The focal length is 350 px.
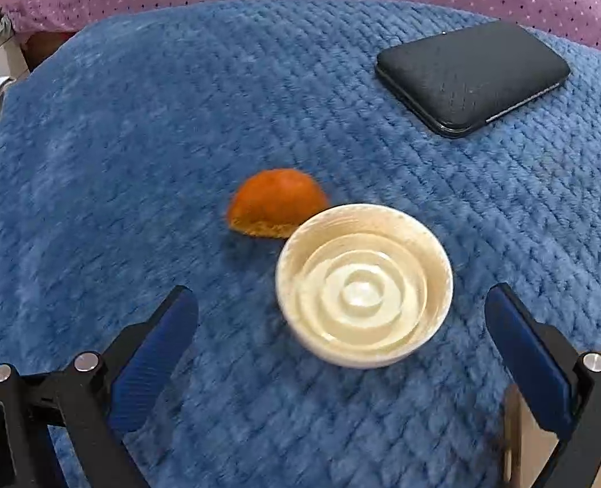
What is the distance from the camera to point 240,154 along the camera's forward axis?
0.175 m

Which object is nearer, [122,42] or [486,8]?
[122,42]

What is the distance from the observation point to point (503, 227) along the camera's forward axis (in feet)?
0.472

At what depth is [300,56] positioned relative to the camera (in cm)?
21.9

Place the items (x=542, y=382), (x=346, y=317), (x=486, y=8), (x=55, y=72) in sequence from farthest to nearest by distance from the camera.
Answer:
(x=486, y=8), (x=55, y=72), (x=346, y=317), (x=542, y=382)

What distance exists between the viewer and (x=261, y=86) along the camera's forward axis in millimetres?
204

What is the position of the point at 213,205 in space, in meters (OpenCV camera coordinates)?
(-0.040, -0.017, 0.160)

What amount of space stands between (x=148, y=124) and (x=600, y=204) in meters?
0.269

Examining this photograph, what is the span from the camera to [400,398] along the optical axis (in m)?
0.111

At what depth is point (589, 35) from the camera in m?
0.552

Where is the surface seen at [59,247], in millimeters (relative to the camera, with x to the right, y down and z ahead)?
(-121, 7, 147)

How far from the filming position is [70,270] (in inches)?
5.53

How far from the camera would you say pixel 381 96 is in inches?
7.69

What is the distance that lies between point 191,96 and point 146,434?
0.621 ft

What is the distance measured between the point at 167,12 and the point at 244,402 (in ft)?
1.136

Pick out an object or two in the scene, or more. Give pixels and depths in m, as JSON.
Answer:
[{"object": "cream cup", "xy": [365, 284], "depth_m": 0.121}, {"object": "blue blanket", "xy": [169, 113], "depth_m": 0.195}]

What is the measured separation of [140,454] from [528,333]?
13.0 cm

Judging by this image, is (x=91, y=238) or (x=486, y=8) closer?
(x=91, y=238)
